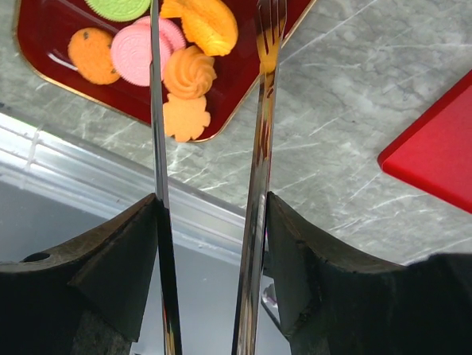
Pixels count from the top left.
If the round golden cookie at 89,44 and the fish are sorted by x with reverse=True, which ends up last, the round golden cookie at 89,44 or the fish? the round golden cookie
Going to the round golden cookie at 89,44 after the fish, would the gripper head left or right? left
To centre the tray at 52,10 in a zoomed-in view, which direction should the image itself be dragged, right or left? right
